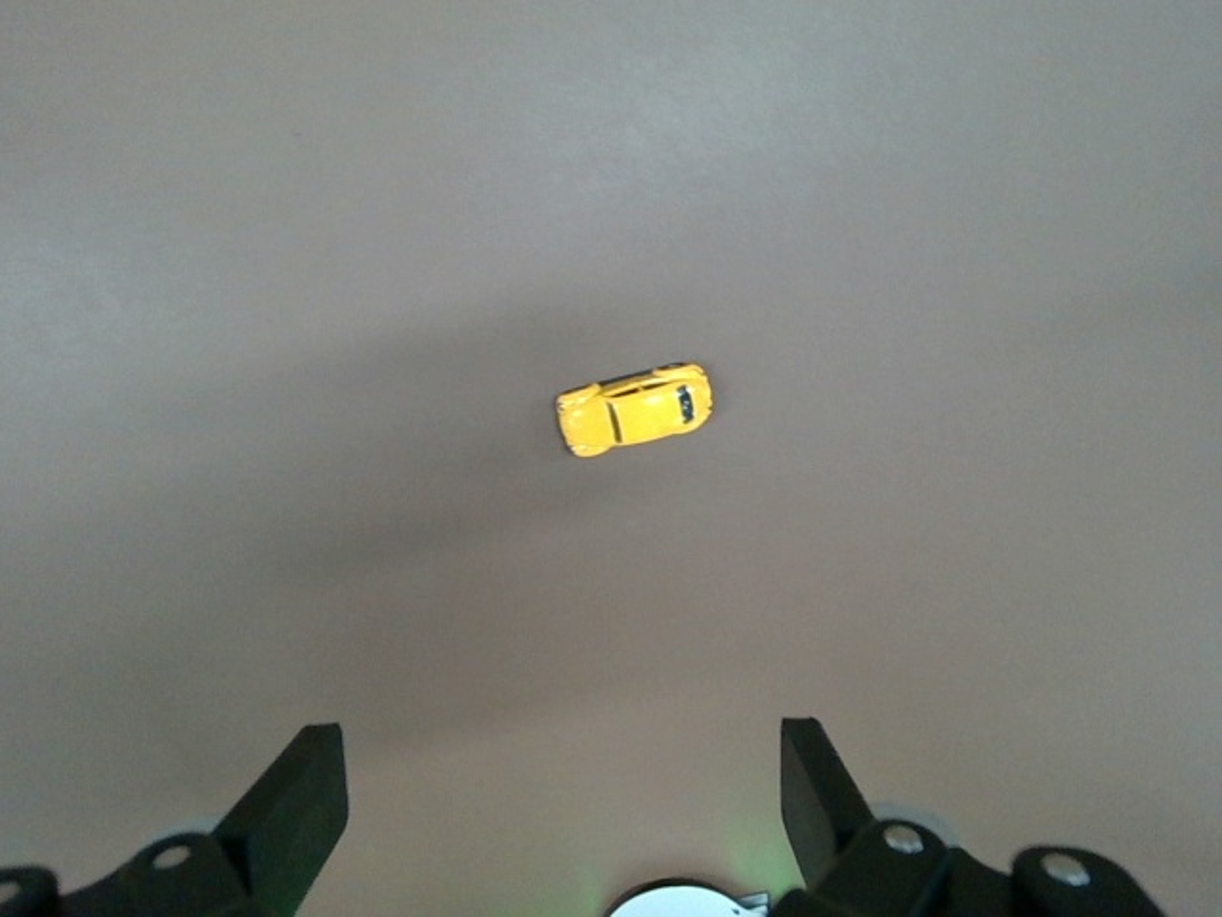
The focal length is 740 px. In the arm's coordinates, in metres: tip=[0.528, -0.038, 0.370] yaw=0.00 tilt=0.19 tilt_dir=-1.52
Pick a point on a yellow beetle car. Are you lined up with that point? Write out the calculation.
Yellow beetle car: at (659, 402)
Going straight down, the gripper lands at: (588, 389)
Gap right in the picture ≈ 0.047 m
Gap up in the picture ≈ -0.006 m
Picture right, in the arm's axes = (cos(yaw), sin(yaw)) = (cos(0.00), sin(0.00)) = (1.000, 0.000)
Picture up, in the arm's axes = (-sin(yaw), cos(yaw)) = (0.000, 1.000)
Move = gap right * picture right + gap up * picture up = 0.047 * (1.000, 0.000) + (-0.006) * (0.000, 1.000) = (0.047, -0.006) m
Target = tip + move = (0.528, -0.038) + (0.047, -0.006) = (0.575, -0.044) m
Length of the move = sqrt(0.047^2 + (-0.006)^2) = 0.047 m
Lined up (within 0.02 m)? 0.047 >= 0.02, so no
